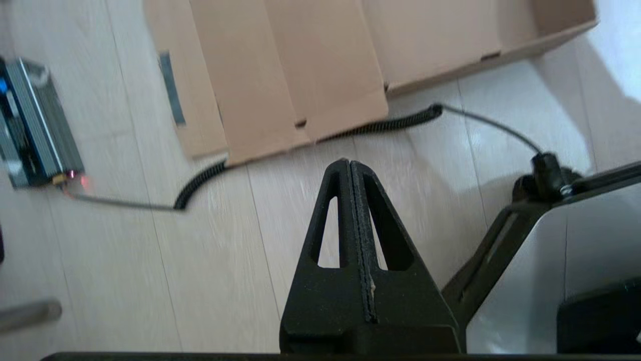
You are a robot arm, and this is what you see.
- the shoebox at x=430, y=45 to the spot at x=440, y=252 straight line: 385 millimetres.
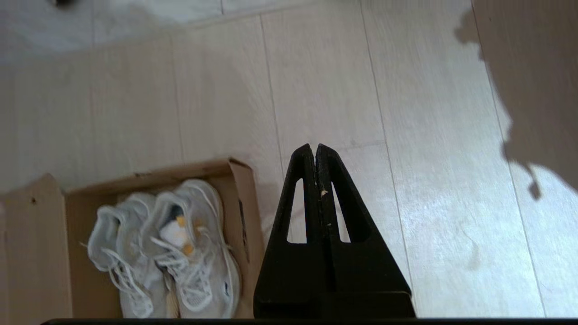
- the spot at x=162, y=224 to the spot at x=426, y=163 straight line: 468 millimetres.
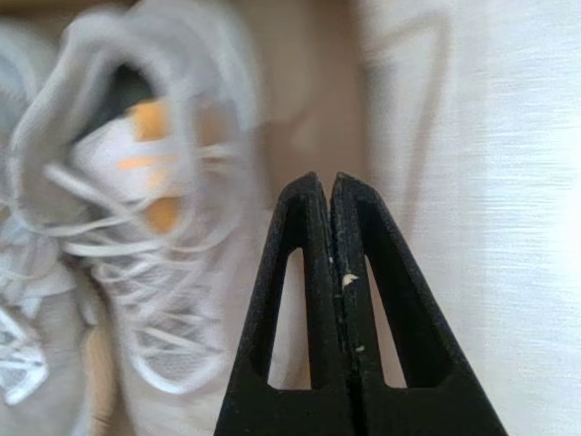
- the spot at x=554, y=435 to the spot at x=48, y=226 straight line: 332 millimetres.
